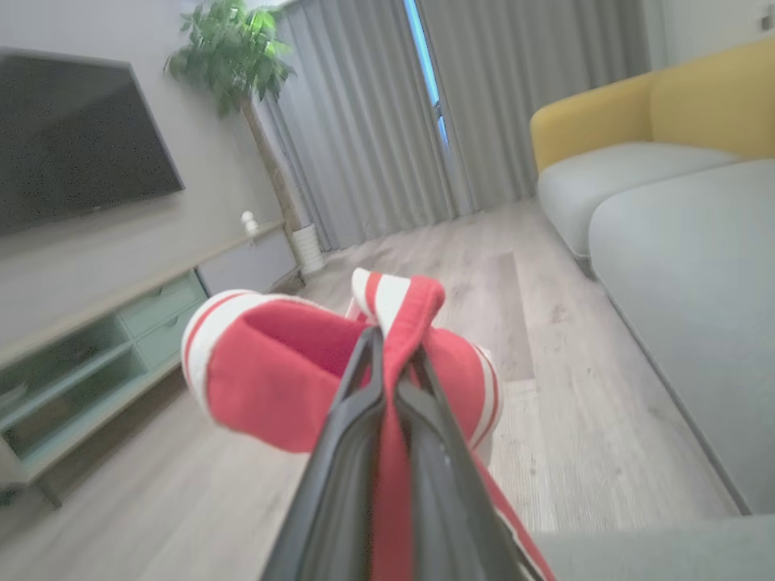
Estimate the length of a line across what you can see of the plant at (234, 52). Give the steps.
True span: about 76.1 cm
Edge pixels: (169, 73), (277, 40)
Span in pixels = sqrt((277 - 169)^2 + (73 - 40)^2) = 113 px
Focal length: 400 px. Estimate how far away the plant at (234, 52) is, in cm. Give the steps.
Depth = focal length * true span / span in pixels = 400 * 76.1 / 113 = 269.4 cm
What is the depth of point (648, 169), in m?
1.35
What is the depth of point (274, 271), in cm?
253.2
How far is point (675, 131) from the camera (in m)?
1.82
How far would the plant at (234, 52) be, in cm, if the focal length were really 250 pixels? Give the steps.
Depth = focal length * true span / span in pixels = 250 * 76.1 / 113 = 168.4 cm
